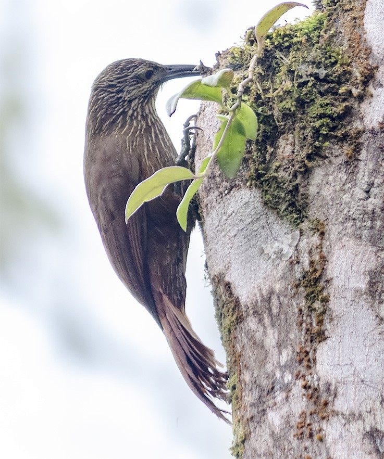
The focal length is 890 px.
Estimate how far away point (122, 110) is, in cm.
66.1
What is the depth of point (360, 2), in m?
0.42
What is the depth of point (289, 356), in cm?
38.3
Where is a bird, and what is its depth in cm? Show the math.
Position in the image: (154, 222)
Edge pixels: (110, 66), (219, 417)
Size in pixels = √((219 - 110)² + (417 - 66)²) = 368 px
True size ≈ 25.0 cm
Depth = focal length × true size / size in pixels = 890 × 25.0 / 368 = 60.5 cm
